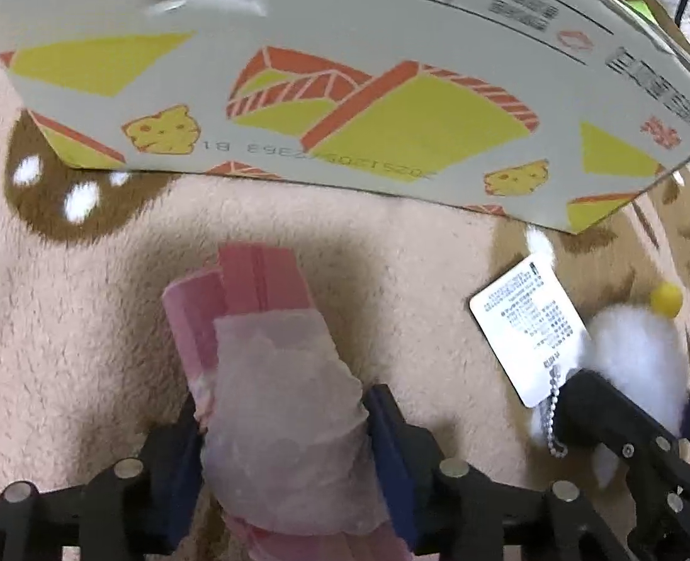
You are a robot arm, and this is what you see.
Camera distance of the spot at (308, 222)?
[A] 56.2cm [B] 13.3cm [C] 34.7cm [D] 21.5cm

B

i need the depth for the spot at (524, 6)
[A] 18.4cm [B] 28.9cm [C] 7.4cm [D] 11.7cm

C

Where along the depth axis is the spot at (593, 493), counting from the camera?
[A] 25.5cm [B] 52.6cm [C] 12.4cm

C

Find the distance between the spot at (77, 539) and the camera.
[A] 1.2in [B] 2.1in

B

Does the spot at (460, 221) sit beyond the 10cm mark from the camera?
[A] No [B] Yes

B

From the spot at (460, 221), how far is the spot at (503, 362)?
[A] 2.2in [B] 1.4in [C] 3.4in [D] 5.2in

A

